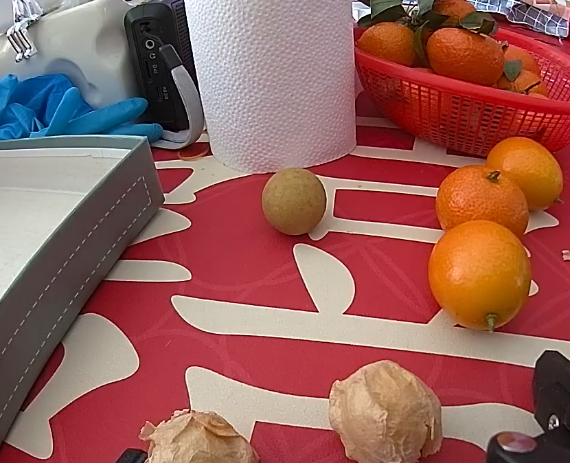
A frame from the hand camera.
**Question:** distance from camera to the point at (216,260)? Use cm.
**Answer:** Close to 16.9 cm.

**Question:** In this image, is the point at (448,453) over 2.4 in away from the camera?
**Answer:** yes

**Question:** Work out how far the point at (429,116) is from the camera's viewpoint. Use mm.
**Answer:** Close to 200 mm.

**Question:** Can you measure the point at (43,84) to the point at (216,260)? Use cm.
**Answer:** 19.1 cm

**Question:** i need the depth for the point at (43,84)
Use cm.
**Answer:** Estimated at 23.9 cm.

